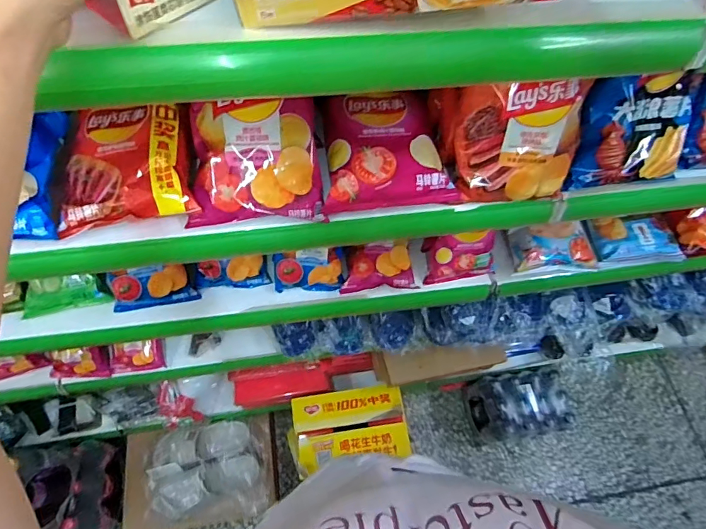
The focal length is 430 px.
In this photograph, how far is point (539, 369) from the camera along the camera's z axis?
139.9 centimetres

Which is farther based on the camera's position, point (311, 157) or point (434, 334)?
point (434, 334)

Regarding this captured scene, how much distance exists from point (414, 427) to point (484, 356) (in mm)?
416

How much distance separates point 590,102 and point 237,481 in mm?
1193

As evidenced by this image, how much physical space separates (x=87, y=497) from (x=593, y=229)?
1.358 metres

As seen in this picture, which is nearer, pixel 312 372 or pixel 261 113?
pixel 261 113

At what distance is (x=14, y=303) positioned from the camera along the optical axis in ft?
2.248

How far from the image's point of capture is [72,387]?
3.203ft

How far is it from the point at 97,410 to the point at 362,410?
0.749m

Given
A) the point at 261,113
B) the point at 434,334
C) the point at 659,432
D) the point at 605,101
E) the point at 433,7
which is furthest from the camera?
the point at 659,432

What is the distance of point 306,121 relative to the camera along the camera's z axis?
1.612 ft

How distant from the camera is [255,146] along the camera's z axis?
19.08 inches

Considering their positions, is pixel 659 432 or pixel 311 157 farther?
pixel 659 432

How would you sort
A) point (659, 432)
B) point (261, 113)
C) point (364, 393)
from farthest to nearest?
point (659, 432), point (364, 393), point (261, 113)

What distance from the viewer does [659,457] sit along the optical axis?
156.8cm

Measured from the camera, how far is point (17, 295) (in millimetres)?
684

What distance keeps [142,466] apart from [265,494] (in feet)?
1.203

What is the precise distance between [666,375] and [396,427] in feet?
4.153

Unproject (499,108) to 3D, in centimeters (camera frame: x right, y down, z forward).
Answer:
(16.2, -17.4, 48.5)

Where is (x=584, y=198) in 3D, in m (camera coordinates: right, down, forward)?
(0.314, -0.090, 0.601)

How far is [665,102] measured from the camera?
1.820ft

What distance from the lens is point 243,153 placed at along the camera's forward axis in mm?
485

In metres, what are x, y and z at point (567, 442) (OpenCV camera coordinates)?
(0.740, 0.617, 1.527)
